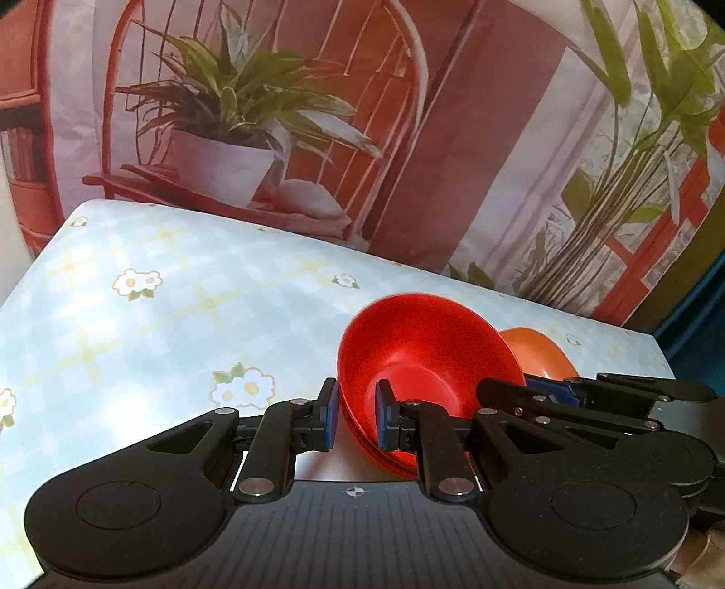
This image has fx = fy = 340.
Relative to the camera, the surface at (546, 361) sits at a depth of 0.313 metres.
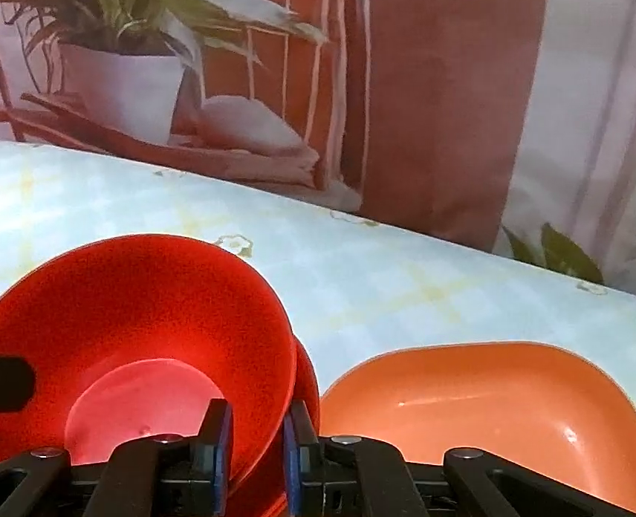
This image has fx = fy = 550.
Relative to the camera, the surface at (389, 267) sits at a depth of 0.327 metres.
